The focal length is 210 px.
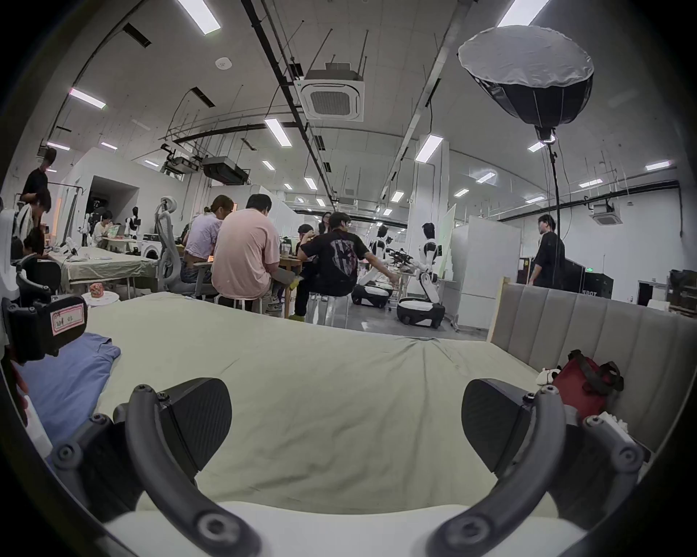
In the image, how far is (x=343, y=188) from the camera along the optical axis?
25.860 ft

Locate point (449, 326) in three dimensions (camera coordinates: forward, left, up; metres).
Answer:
(2.969, -1.600, -0.760)

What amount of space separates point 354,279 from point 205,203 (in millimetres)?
6963

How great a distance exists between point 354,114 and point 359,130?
128.75 inches

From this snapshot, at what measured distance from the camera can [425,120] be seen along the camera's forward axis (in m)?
4.137

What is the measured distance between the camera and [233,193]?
6009 millimetres

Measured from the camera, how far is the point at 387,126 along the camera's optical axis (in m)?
4.865

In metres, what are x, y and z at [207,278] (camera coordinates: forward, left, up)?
(1.534, 1.229, 0.002)

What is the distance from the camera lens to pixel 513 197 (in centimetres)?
595.9

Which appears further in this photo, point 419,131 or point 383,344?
point 419,131

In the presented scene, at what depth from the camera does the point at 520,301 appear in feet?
2.590

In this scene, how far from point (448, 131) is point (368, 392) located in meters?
6.534

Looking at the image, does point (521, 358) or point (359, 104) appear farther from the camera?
point (359, 104)

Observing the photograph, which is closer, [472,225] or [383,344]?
[383,344]

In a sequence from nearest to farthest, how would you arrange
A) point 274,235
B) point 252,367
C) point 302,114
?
point 252,367 → point 274,235 → point 302,114

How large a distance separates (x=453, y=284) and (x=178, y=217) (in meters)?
7.997

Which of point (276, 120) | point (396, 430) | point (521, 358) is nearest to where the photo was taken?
point (396, 430)

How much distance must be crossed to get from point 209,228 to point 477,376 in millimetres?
2069

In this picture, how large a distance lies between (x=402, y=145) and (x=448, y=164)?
177.3 centimetres

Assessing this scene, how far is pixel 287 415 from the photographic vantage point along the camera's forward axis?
366mm

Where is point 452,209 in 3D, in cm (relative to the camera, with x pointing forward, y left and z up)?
(337.2, -191.2, 129.1)

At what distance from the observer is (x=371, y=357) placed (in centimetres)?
71.5

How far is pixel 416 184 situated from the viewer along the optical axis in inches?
218.47
